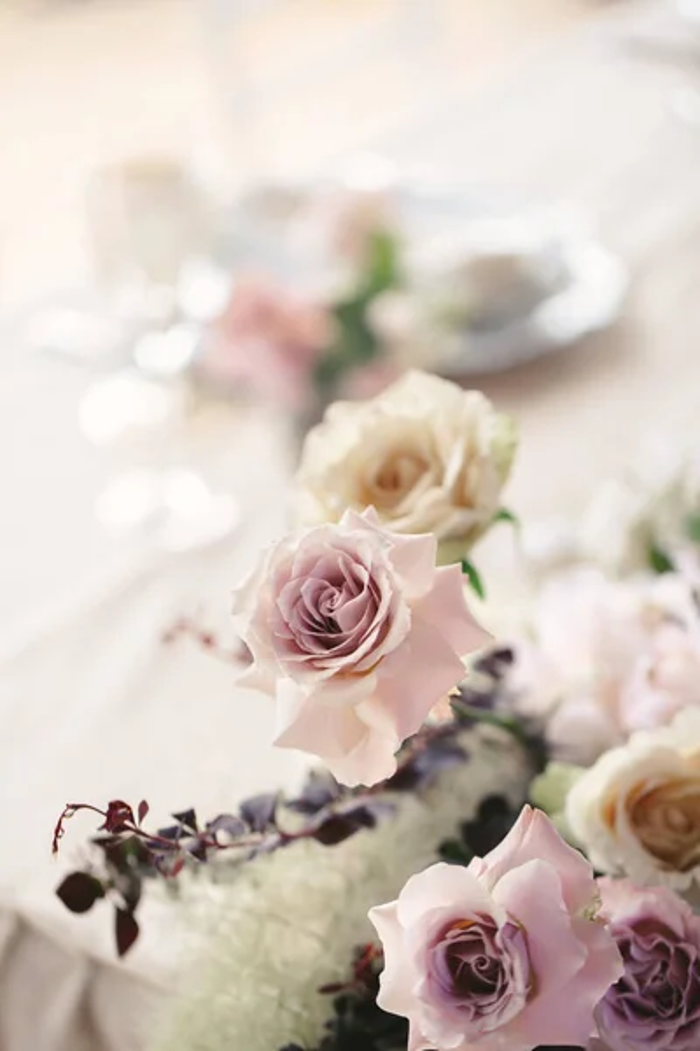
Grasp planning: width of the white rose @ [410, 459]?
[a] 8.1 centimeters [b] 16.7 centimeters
a
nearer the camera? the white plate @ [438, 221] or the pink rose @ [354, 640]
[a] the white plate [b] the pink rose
b
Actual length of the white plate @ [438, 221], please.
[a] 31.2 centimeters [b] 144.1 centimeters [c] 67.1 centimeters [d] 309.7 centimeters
a
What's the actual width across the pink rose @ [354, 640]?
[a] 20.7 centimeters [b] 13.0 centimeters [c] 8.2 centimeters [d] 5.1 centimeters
c
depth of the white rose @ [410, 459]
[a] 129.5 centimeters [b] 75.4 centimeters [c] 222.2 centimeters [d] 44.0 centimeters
b
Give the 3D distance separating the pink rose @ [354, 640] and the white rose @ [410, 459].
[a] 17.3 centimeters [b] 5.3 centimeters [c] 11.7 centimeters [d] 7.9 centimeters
a
